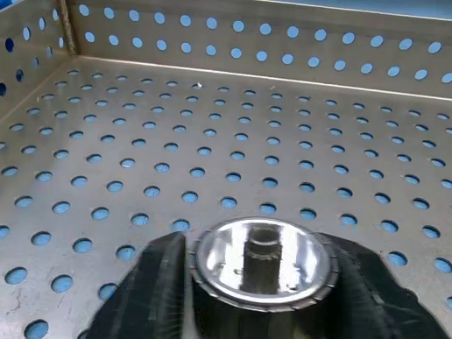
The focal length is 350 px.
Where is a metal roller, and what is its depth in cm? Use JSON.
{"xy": [265, 273], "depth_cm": 8.5}
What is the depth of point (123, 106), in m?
0.192
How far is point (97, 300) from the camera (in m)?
0.107
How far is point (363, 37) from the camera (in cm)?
20.3
